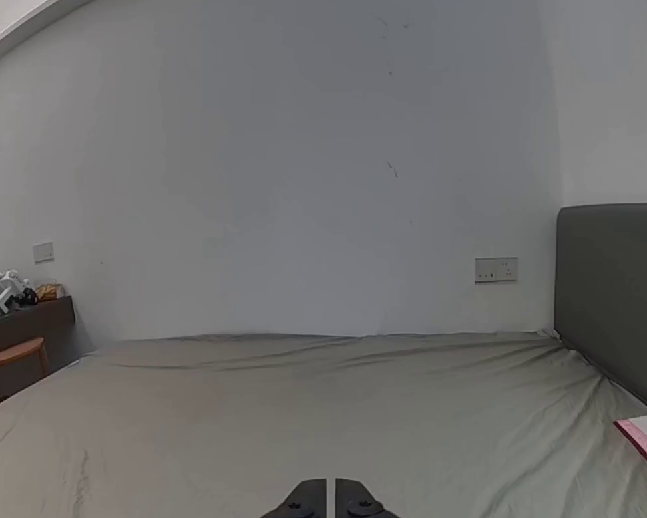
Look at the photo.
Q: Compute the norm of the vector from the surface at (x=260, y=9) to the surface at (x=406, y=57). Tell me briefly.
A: 0.64 m
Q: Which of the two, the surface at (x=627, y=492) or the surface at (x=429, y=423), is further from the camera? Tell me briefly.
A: the surface at (x=429, y=423)
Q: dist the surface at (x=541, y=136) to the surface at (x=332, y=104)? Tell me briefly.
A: ~0.80 m
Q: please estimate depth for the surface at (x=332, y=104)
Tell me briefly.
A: Its depth is about 1.40 m.
